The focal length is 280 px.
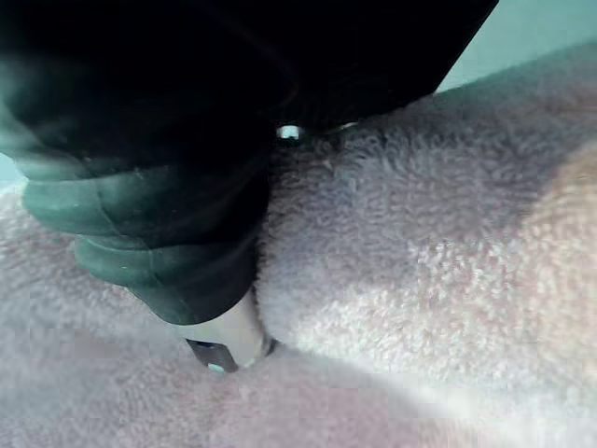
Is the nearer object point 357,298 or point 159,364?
point 357,298

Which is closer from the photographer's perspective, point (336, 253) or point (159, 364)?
point (336, 253)

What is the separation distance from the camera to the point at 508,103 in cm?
7.3

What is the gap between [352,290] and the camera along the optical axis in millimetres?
70

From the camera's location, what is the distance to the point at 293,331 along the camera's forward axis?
0.263ft

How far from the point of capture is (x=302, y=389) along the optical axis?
0.088m

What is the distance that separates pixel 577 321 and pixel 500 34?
17.9cm

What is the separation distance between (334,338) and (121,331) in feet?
0.214

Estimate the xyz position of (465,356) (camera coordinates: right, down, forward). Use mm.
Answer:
(43, 30, 69)

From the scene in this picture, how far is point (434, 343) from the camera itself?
0.229 ft

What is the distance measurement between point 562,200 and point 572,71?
33 mm

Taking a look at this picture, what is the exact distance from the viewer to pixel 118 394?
0.284ft

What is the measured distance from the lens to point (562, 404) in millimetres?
69

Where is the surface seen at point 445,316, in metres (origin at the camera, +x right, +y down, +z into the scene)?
(0.037, 0.020, 0.067)

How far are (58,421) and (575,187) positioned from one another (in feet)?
0.508

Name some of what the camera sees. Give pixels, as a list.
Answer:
- towel (420, 243)

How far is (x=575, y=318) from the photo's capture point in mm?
64
